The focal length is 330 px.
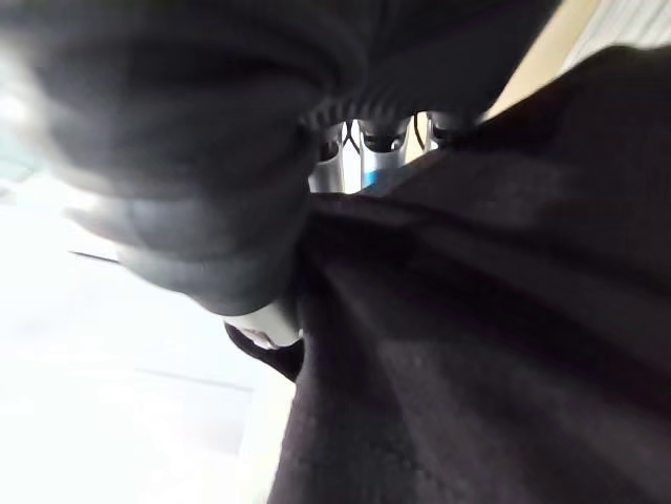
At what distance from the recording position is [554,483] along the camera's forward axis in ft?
0.22

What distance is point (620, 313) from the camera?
82mm

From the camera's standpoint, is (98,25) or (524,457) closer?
(98,25)

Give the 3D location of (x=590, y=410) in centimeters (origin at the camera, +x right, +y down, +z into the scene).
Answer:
(5.7, 3.0, 7.0)

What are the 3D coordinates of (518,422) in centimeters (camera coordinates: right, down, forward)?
(4.3, 3.3, 7.2)

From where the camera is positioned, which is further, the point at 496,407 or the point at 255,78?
the point at 496,407

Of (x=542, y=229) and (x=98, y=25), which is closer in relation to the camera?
(x=98, y=25)

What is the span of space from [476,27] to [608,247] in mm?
71

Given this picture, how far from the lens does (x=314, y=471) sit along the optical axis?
76 millimetres

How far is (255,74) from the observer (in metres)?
0.05

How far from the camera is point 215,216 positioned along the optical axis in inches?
2.71

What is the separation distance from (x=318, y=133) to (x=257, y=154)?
1.9cm

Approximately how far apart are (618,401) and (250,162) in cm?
9.2

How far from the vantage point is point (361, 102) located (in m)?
0.08

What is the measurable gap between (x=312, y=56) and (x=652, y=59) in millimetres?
150

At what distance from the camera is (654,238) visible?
0.294 feet

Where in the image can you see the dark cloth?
(472, 348)

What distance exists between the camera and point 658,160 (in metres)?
0.10
